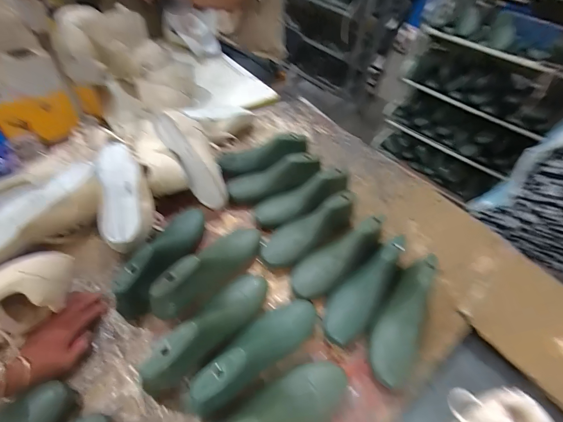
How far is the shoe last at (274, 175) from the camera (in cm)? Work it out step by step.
Edges: (229, 197), (319, 159)
Physical size across the view ≈ 23.8 cm
Size in pixels = √((319 - 229)² + (197 - 159)²) = 98 px
Focal length ≈ 300 px
Distance = focal length × physical size / size in pixels = 300 × 23.8 / 98 = 72.9 cm
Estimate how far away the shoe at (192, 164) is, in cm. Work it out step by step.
Edges: (163, 111), (223, 208)
Physical size across the view ≈ 27.4 cm
Size in pixels = √((223 - 163)² + (208 - 111)²) = 114 px
Distance = focal length × physical size / size in pixels = 300 × 27.4 / 114 = 72.1 cm
